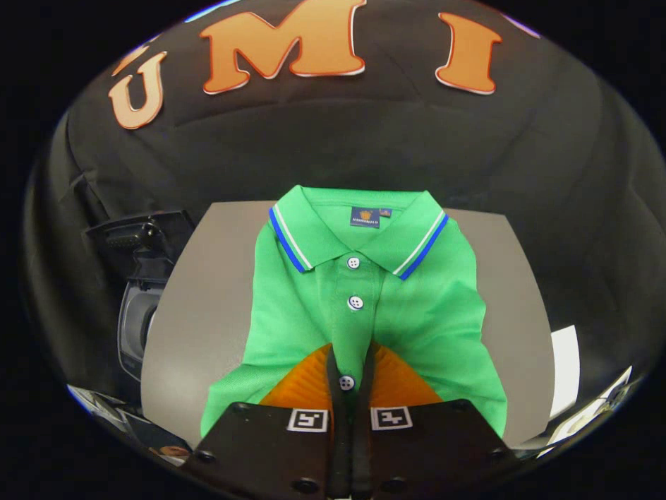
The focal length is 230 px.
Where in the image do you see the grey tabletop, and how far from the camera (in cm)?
(204, 313), 18.6 cm

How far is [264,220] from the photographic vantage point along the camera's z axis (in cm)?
26.1

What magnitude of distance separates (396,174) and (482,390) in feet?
2.071

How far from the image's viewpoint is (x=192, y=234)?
10.07 inches

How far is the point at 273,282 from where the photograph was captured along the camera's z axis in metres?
0.174

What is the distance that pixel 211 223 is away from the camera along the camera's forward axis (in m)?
0.266

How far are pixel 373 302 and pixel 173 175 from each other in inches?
32.83

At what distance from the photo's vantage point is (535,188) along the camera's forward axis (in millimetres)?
540

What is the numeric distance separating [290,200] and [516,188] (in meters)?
0.753

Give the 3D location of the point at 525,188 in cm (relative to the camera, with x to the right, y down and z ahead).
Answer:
(63.9, -25.2, 55.4)

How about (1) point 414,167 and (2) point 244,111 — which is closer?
(2) point 244,111

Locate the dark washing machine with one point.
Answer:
[136,320]

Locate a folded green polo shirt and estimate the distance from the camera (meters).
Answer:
(387, 299), 0.164 meters

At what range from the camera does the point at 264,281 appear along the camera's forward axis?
6.87 inches

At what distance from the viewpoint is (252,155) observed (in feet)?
1.921

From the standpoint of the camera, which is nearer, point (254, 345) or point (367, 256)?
point (254, 345)

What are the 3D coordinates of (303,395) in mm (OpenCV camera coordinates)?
(-15, 74, 84)

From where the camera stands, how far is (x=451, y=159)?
544mm

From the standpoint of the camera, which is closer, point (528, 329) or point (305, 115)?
point (528, 329)

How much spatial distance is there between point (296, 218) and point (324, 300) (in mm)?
90
